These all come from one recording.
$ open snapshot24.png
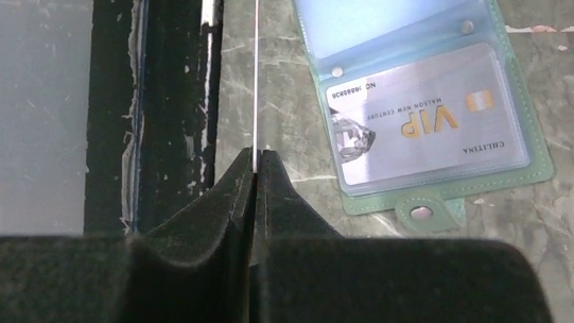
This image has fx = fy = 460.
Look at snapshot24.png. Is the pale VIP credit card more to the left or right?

Right

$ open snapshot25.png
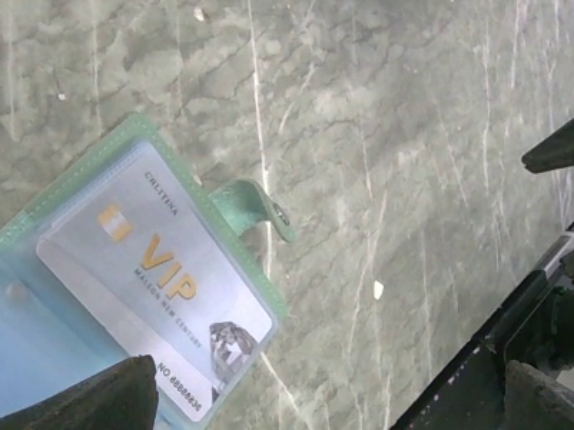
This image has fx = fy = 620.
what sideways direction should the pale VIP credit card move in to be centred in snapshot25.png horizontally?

Right

